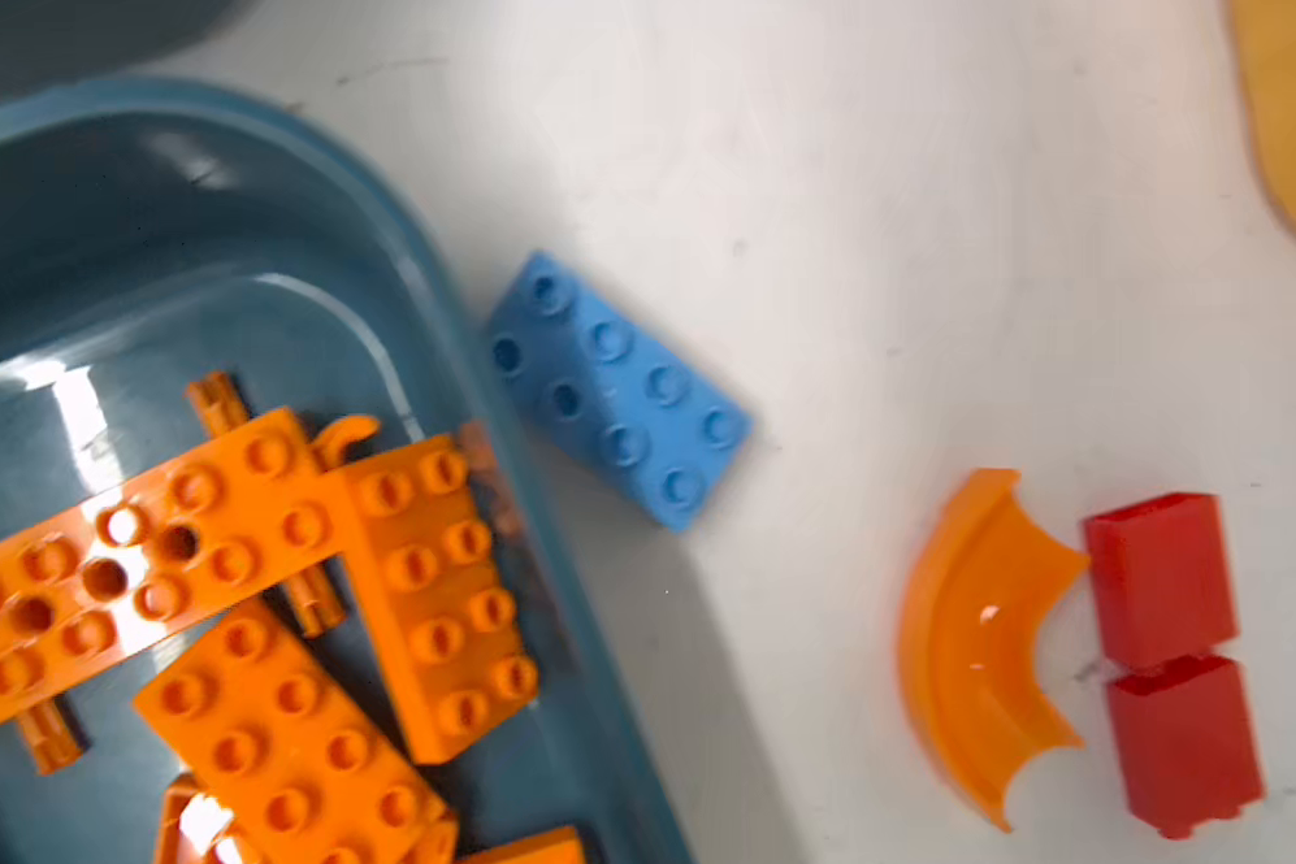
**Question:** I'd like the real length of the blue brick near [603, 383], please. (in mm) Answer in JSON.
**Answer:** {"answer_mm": 63}

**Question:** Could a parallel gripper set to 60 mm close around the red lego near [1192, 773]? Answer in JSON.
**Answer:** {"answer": true}

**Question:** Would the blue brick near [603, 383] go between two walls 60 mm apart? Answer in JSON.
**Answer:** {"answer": true}

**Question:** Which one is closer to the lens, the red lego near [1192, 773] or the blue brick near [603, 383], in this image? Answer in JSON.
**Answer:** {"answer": "blue brick"}

